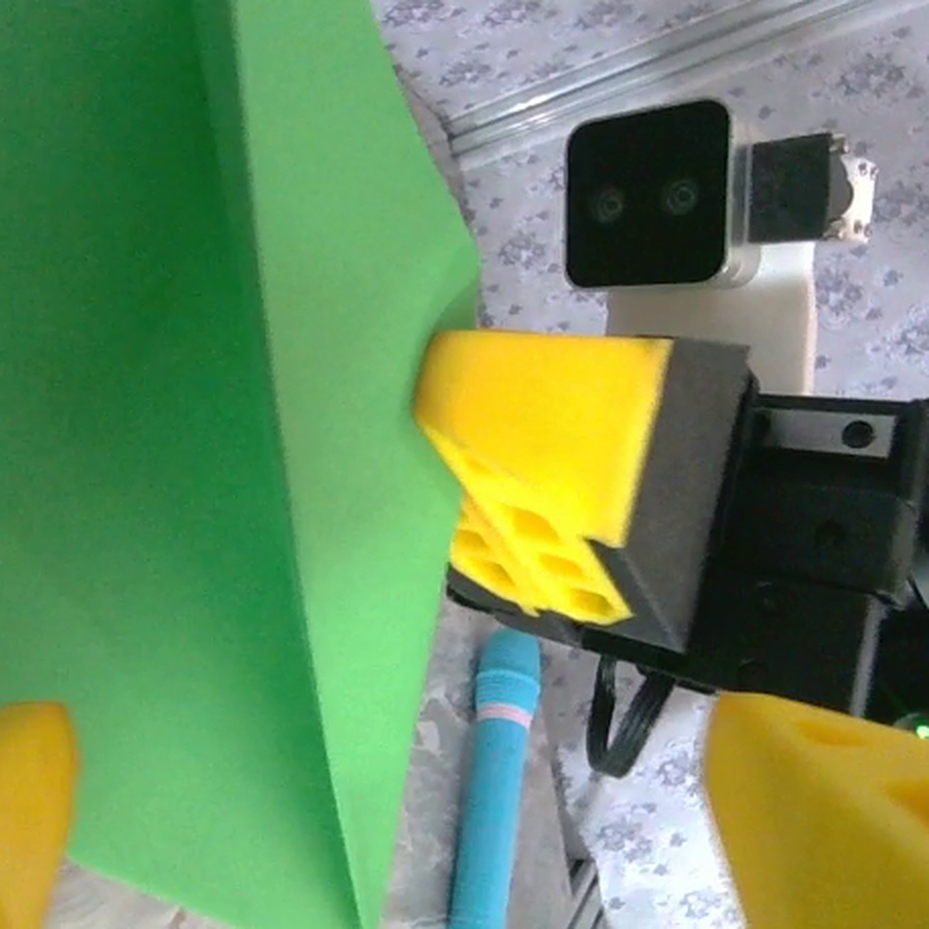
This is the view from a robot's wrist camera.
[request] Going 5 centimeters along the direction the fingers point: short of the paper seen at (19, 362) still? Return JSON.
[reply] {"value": false}
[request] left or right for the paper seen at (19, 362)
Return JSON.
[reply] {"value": "left"}
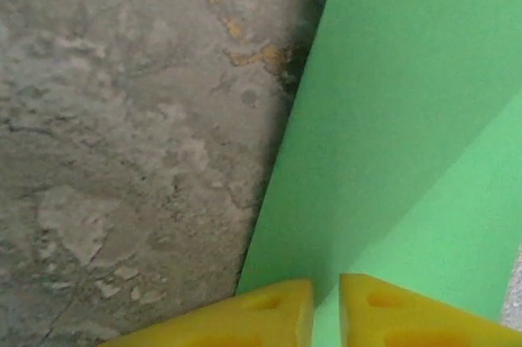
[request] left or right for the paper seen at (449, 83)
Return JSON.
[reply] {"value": "right"}
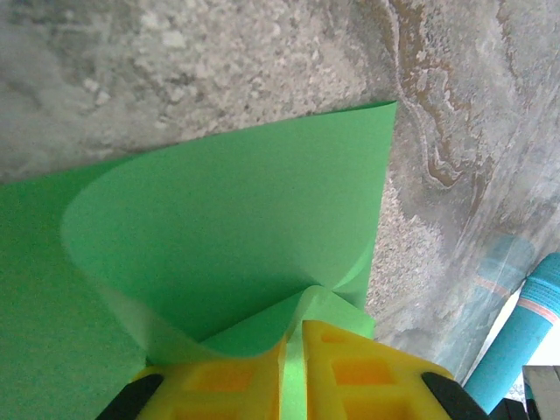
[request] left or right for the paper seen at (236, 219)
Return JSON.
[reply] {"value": "left"}
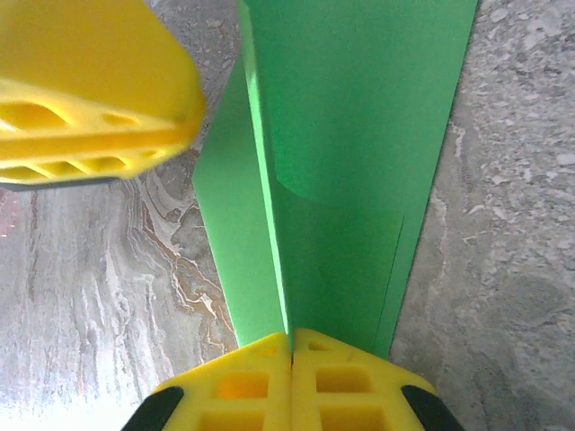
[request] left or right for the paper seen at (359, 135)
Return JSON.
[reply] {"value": "right"}
